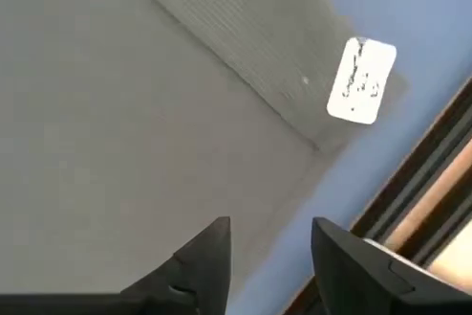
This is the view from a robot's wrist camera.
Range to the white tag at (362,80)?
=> About 23.0 cm.
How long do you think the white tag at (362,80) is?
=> About 5.8 cm.
